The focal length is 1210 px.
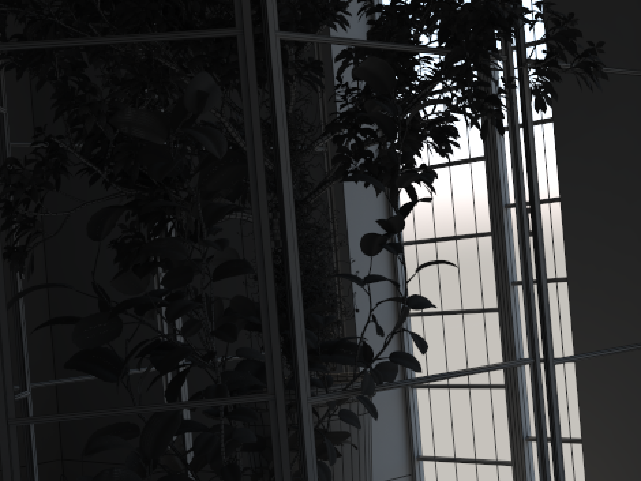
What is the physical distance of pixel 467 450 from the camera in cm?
681

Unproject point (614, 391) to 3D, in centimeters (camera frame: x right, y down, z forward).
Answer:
(132, 68, 531)

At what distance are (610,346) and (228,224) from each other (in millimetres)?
3177

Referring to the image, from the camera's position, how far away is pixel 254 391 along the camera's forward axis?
14.1 ft

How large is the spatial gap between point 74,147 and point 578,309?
2402 millimetres

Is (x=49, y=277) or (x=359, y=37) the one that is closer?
(x=359, y=37)

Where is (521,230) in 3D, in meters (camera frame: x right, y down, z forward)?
(0.74, -0.04, 4.39)

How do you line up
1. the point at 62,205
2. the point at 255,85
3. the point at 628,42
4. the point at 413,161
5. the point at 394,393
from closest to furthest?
the point at 255,85 → the point at 413,161 → the point at 628,42 → the point at 394,393 → the point at 62,205

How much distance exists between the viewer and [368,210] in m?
7.07

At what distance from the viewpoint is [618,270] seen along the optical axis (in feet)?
17.3

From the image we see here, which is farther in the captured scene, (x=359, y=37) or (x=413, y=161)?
(x=359, y=37)

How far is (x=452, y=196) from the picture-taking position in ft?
22.3

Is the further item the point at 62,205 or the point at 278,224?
the point at 62,205

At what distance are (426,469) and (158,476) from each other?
2.31 meters

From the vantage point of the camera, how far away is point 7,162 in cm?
433

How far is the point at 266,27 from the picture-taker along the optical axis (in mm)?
3701

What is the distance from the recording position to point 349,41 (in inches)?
154

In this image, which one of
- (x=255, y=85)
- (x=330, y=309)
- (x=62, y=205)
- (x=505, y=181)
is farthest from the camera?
(x=62, y=205)

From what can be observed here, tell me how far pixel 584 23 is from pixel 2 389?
306cm

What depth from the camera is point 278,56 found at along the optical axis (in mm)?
3726

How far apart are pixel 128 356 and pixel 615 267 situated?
2151 millimetres

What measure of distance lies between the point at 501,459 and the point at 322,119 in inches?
86.3

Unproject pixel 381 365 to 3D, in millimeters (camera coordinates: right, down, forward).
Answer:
(200, 413, 3982)
